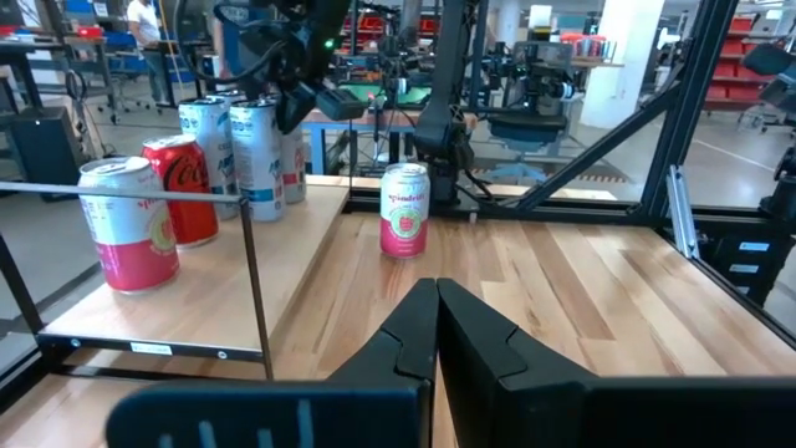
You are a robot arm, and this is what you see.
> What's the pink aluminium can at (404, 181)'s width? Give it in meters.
That'd be about 0.063 m.
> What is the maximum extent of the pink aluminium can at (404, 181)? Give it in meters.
Maybe 0.127 m.
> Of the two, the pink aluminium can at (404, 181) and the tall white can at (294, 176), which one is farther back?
The tall white can is the farther one.
